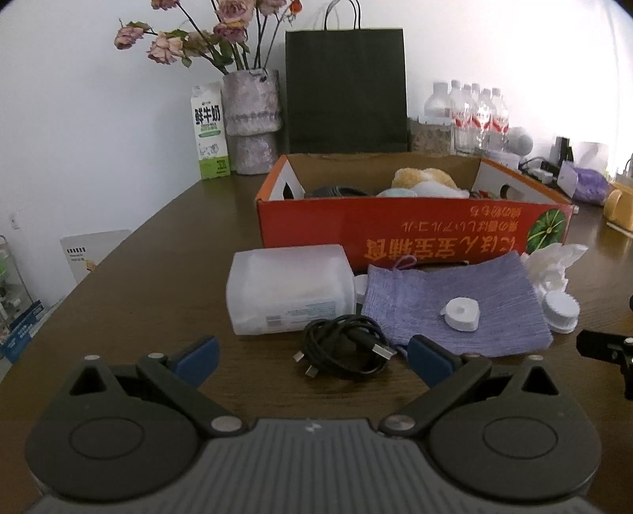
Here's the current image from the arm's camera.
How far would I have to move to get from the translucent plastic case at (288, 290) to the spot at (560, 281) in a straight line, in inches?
Around 9 in.
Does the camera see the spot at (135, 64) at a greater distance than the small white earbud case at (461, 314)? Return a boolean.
true
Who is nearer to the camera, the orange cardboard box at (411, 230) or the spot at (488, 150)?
The orange cardboard box at (411, 230), I think.
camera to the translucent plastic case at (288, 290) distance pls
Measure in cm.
The camera is 19 cm from the translucent plastic case at (288, 290).
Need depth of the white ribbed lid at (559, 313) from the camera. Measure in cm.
Close to 17 cm.
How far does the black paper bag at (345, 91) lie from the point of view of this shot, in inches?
Approximately 21 in.
